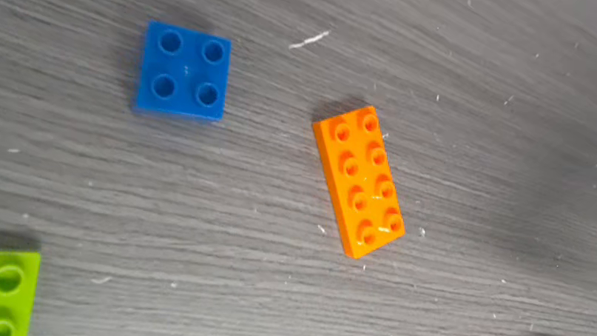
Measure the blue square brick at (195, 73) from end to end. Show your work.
Physical span: about 3.2 cm
Edge pixels: (142, 65), (228, 78)
Span in the image = sqrt((228 - 142)^2 + (78 - 65)^2) = 87 px
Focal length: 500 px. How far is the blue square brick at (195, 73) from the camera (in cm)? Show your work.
Distance from the camera = focal length * physical span / span in the image = 500 * 3.2 / 87 = 18.4 cm
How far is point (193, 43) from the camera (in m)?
0.20
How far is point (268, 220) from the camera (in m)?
0.23
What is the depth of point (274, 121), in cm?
23.2
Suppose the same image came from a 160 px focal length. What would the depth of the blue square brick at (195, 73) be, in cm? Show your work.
Distance from the camera = focal length * physical span / span in the image = 160 * 3.2 / 87 = 5.9 cm
